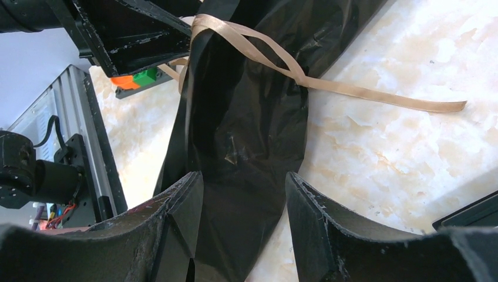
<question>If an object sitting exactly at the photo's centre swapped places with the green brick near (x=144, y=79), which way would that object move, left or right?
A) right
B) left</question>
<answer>B</answer>
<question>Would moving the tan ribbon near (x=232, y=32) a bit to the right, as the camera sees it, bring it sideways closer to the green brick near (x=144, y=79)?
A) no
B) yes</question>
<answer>A</answer>
